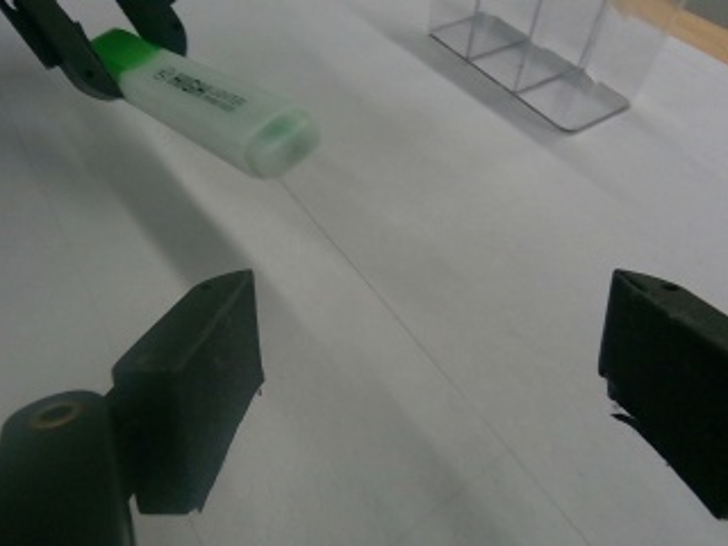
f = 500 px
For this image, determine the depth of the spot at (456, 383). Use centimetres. 17.6 centimetres
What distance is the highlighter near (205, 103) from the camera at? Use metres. 0.151 metres
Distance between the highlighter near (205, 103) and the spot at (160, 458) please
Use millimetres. 114 millimetres
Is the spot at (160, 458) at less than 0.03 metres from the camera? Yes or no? no
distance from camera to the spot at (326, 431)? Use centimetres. 16.5 centimetres
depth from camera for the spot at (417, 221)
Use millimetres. 222 millimetres
